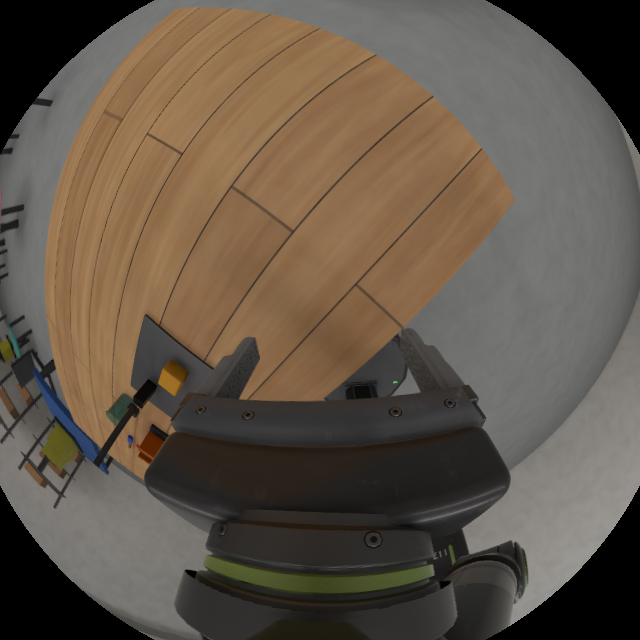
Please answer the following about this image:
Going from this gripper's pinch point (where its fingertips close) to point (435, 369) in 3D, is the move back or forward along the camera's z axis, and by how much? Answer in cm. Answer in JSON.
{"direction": "back", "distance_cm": 6.0}

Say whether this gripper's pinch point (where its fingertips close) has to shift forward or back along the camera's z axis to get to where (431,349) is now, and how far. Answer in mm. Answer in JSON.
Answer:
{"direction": "back", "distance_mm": 42}

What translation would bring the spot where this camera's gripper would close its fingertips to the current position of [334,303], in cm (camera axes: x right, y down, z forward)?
(1.6, -4.4, 17.1)

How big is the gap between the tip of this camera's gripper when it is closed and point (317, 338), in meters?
0.197

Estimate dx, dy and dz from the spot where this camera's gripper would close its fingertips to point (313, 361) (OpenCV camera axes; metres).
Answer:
(-0.018, 0.054, 0.216)

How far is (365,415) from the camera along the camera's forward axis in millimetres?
65

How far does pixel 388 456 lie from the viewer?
0.048 m

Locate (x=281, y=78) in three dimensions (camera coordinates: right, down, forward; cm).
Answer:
(-5.9, -36.9, 17.8)

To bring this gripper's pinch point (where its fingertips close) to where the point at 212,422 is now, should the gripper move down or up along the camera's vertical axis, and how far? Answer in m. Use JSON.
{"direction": "down", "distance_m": 0.017}

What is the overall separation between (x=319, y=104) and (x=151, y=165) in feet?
0.970

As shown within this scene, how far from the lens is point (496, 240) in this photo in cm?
96.8

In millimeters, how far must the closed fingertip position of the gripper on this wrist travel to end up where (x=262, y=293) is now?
199

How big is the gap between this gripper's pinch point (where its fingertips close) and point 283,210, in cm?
21.4

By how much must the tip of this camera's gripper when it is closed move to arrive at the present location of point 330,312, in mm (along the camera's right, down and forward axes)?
(10, -31, 177)

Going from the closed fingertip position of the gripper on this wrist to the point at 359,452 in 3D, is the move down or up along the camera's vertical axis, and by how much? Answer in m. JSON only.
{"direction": "down", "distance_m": 0.017}

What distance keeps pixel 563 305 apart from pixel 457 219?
2272 millimetres

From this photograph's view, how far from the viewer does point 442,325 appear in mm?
1210

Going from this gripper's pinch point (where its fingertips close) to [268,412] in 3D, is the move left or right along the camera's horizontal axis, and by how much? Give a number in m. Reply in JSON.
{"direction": "left", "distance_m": 0.024}

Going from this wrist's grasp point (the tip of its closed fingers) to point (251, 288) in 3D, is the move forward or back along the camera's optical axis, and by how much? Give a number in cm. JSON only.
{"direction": "forward", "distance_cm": 16.1}

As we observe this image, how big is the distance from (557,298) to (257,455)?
2.402 m
